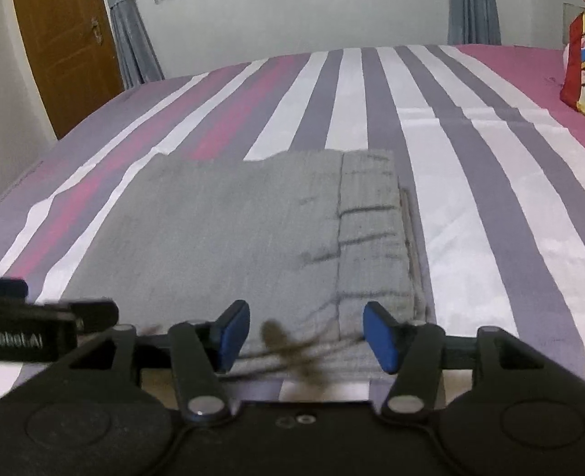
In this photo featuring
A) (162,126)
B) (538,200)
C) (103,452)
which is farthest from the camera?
(162,126)

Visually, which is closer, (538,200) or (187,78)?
(538,200)

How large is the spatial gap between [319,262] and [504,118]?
0.425 meters

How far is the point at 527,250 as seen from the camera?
23.6 centimetres

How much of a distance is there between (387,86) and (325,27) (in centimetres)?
124.1

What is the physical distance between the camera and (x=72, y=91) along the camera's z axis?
187.8cm

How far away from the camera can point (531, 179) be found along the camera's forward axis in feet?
0.996

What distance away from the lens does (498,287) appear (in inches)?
8.59

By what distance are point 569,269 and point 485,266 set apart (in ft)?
0.266

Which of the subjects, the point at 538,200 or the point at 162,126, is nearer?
the point at 538,200

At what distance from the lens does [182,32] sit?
1.612 metres

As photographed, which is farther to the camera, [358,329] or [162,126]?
[162,126]

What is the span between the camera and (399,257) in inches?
7.77

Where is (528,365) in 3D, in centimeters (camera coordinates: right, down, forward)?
(5.9, 3.3, 6.5)

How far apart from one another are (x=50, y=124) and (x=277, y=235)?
110.09 inches

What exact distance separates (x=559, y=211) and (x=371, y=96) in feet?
1.317

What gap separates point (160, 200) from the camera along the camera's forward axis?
321 millimetres

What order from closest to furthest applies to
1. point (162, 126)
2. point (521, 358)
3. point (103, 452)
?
point (103, 452)
point (521, 358)
point (162, 126)

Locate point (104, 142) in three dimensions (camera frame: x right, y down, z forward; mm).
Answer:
(-445, -222, 688)

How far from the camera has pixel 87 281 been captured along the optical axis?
258 millimetres

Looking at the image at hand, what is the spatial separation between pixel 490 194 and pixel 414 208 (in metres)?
0.086

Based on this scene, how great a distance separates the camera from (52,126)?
208.8 cm

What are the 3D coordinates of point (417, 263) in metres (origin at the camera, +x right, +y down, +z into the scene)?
(0.099, 0.020, 0.255)
